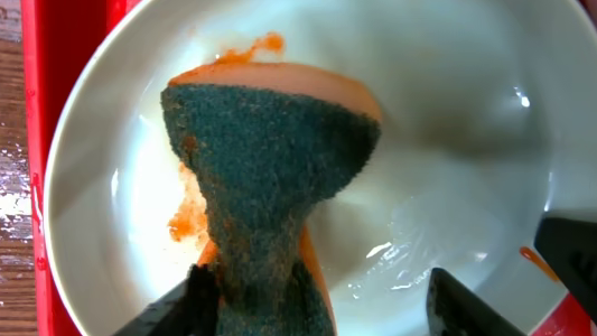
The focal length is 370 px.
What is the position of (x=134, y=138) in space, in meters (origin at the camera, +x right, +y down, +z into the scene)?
(-0.050, -0.009, 0.115)

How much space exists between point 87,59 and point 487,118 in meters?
0.130

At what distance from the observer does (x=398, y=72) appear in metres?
0.117

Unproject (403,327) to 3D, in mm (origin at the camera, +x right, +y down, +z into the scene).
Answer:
(48, 72, 162)

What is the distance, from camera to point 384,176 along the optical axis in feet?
0.435

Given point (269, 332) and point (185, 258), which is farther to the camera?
point (185, 258)

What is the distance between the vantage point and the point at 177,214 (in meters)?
0.127

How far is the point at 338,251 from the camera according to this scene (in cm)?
14.3

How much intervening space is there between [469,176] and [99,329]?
0.456 feet

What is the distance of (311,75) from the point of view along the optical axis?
110mm

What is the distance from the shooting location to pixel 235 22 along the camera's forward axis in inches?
4.18

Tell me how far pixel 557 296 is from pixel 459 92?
9.7cm

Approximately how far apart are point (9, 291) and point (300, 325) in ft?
0.361

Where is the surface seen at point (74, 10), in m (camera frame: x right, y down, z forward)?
(-0.060, -0.042, 0.099)

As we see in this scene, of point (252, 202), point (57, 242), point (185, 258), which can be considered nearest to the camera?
point (252, 202)

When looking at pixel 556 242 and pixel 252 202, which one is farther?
pixel 556 242

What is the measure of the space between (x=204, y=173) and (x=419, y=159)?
8.2cm

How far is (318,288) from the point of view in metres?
0.103

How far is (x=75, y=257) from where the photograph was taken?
0.113m

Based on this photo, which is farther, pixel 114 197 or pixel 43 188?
pixel 114 197

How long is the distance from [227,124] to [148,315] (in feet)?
0.130

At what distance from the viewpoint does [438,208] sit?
0.141 m

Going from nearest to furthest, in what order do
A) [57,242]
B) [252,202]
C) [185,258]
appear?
[252,202], [57,242], [185,258]
